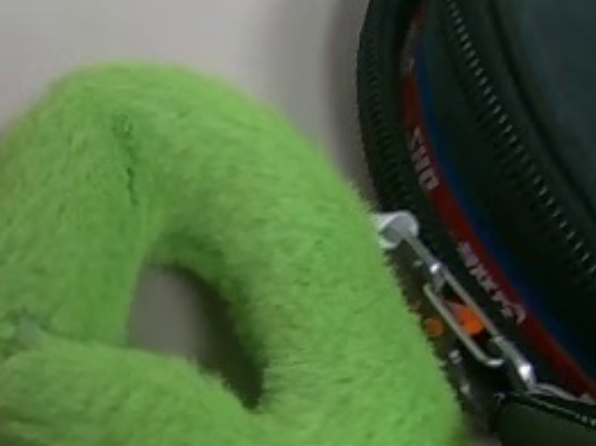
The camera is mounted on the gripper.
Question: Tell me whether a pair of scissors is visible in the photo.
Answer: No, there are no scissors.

Question: What margin of depth does the spot at pixel (x=594, y=180) have over the spot at pixel (x=19, y=249)?
Answer: Close to 28 mm.

Question: I'd like to know the distance between the point at (x=208, y=387) and the spot at pixel (x=328, y=333).
Answer: I'd say 17 mm.

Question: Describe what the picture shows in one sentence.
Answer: A fuzzy bright green object that curves around a gap lies on a pale surface next to a dark zippered bag with red and blue trim and a metal zipper pull.

Question: what is distance of the point at (x=208, y=387) to the camera
Answer: 91 mm, roughly.

